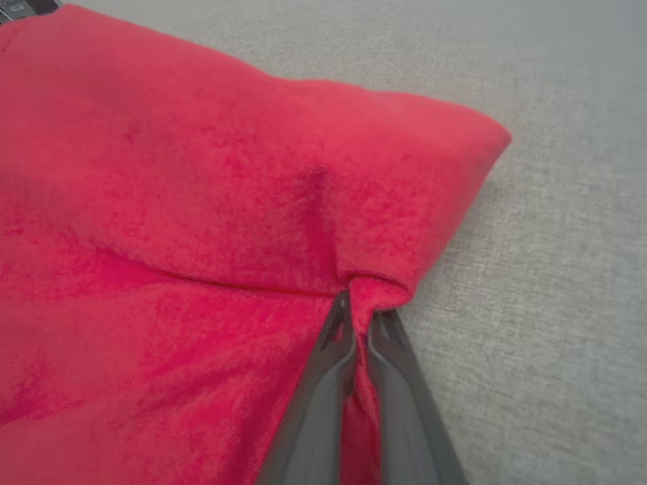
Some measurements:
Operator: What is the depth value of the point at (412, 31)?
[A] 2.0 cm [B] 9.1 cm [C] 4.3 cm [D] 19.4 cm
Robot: [D]
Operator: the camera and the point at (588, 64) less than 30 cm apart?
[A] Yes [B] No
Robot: [A]
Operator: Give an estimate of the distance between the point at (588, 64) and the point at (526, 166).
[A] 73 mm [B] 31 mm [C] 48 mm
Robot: [A]
